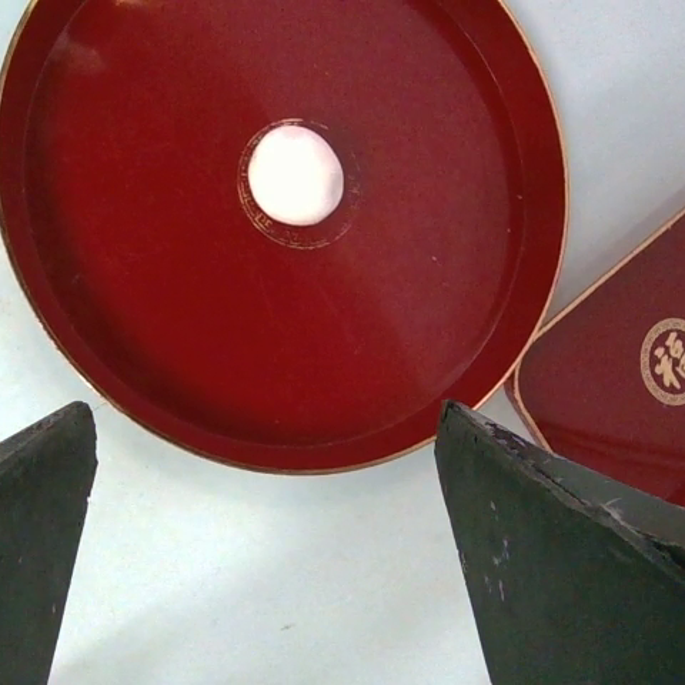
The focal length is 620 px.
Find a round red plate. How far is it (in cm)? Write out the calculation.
Location: (277, 338)
Edges: (4, 236), (564, 236)
Apparent size = 564 - 4 = 560 px
Actual size ≈ 29.2 cm
Distance from the camera = focal length · actual size / apparent size = 620 · 29.2 / 560 = 32.3 cm
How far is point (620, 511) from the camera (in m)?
0.082
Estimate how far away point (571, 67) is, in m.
0.378
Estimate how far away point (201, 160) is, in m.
0.317
